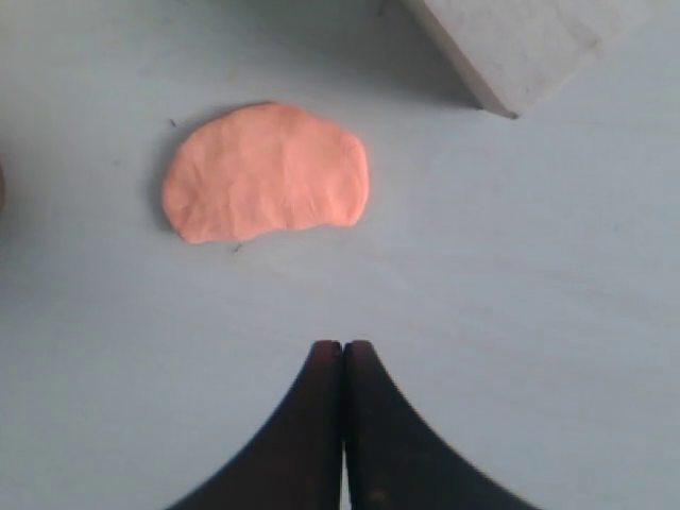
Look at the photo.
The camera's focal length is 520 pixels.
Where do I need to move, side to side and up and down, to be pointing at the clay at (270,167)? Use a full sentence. The gripper is lined up with the clay at (270,167) once it moves 2.4cm to the left and 3.2cm up.
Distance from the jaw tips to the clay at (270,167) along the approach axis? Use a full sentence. The forward offset of the clay at (270,167) from the gripper's fingertips along the gripper's pointing direction is 7.8cm.
